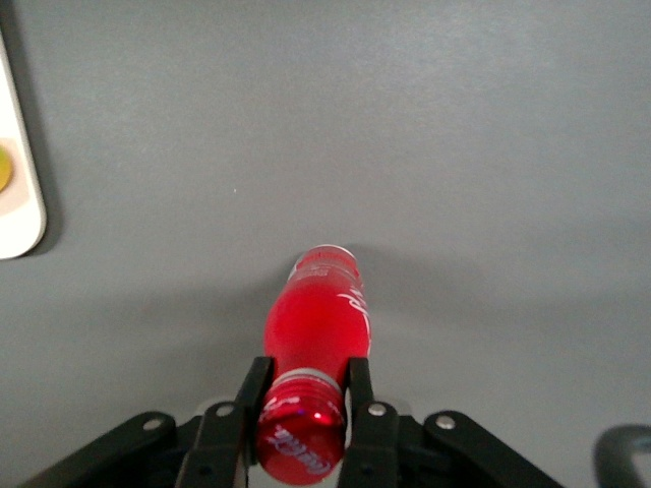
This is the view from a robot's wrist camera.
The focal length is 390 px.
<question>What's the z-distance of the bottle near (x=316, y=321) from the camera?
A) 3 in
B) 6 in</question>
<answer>B)</answer>
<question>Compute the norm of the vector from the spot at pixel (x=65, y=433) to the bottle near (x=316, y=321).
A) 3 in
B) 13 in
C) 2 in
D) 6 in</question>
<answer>B)</answer>
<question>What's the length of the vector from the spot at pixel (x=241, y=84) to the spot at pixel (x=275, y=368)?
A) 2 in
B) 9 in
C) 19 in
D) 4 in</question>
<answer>B)</answer>
